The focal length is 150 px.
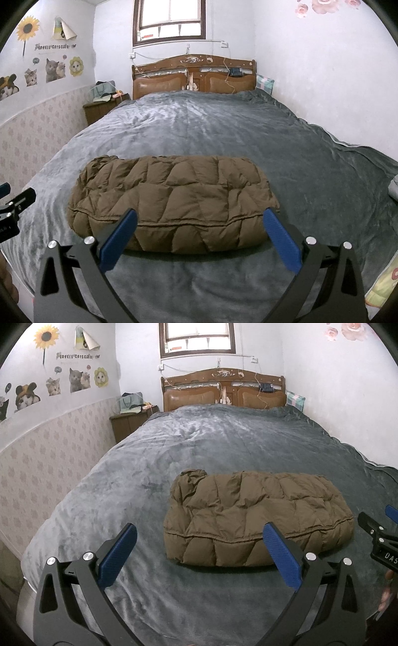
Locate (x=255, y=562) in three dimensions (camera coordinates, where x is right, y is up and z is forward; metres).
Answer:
(0.100, -0.136, 0.221)

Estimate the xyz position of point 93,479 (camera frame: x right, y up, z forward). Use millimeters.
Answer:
(-441, 15, 532)

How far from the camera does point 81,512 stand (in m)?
0.378

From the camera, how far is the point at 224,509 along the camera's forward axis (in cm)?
27.6

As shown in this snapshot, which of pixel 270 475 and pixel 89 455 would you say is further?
pixel 89 455

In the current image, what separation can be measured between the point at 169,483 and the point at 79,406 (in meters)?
1.838

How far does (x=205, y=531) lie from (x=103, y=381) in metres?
2.518

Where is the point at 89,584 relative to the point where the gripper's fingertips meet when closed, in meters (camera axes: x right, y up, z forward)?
(-0.045, -0.008, -0.090)

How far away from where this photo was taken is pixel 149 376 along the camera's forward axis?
189.4 centimetres

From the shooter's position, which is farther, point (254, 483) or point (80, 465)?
point (80, 465)

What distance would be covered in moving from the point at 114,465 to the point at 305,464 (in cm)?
89.5

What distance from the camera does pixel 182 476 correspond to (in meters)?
0.344

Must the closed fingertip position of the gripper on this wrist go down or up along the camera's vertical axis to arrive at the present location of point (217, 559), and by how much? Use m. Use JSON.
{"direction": "down", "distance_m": 0.092}

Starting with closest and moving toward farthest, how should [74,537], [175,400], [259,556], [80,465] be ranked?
[259,556], [74,537], [80,465], [175,400]

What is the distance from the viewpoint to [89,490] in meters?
0.473

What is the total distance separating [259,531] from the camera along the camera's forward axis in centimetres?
22.1

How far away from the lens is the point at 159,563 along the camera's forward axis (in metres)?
0.267

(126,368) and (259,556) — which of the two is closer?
(259,556)

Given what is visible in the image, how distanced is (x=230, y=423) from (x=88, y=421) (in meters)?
1.785

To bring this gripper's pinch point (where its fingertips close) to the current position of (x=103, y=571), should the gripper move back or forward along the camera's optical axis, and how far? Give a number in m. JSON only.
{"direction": "back", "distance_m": 0.076}

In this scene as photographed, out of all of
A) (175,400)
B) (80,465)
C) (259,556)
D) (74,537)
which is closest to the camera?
(259,556)

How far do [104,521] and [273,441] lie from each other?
0.925 m

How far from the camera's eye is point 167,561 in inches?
10.66

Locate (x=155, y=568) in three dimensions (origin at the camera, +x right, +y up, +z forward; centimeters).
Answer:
(-8.4, -16.8, 25.6)

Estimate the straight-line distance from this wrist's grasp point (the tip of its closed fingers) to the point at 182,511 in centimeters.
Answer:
14.9

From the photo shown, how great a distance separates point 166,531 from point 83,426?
201.6 centimetres

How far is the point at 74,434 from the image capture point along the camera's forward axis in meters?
1.308
